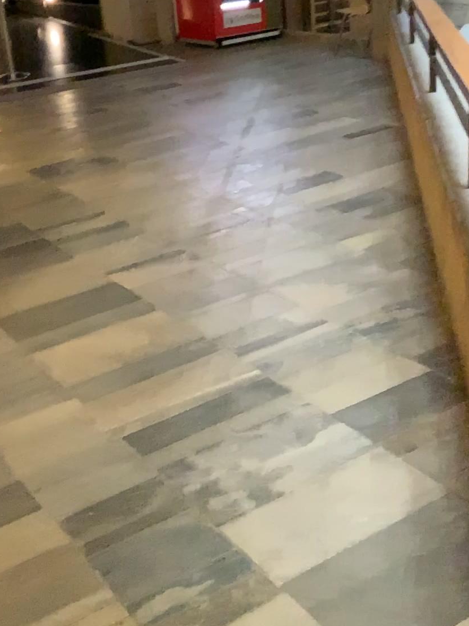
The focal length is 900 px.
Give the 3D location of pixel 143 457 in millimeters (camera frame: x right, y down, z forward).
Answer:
(-282, 447, 2829)

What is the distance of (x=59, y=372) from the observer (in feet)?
11.1

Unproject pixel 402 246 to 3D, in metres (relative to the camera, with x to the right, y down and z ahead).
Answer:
(0.79, -0.32, 4.25)

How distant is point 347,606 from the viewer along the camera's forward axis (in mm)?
2174

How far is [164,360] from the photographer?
3407mm

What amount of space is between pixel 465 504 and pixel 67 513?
1.11 metres

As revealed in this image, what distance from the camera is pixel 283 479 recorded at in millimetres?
2667

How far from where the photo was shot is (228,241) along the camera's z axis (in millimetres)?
4478

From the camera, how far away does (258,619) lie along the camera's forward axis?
2.17 metres

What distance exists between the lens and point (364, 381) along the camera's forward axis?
314 centimetres

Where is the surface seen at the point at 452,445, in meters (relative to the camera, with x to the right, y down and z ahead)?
(0.65, 0.39, 2.74)

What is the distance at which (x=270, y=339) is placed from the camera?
3.49 m

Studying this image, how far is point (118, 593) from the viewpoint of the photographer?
229cm
